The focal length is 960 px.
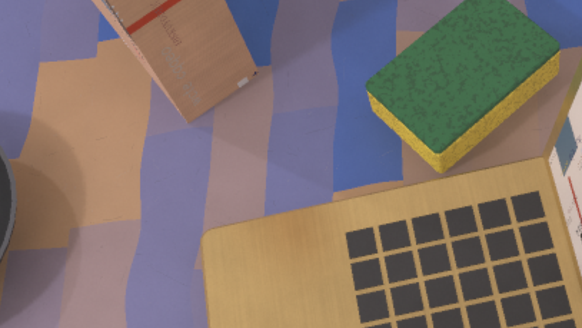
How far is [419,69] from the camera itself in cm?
55.5

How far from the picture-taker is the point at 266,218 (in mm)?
555

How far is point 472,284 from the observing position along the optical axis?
0.509m

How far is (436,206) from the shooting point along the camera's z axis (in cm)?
53.5

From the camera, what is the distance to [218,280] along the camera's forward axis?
0.545 metres

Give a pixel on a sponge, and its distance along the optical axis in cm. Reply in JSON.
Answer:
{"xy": [464, 78], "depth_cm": 54.6}

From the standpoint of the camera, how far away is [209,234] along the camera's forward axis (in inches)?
22.01

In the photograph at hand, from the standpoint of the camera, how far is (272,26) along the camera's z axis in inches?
24.83
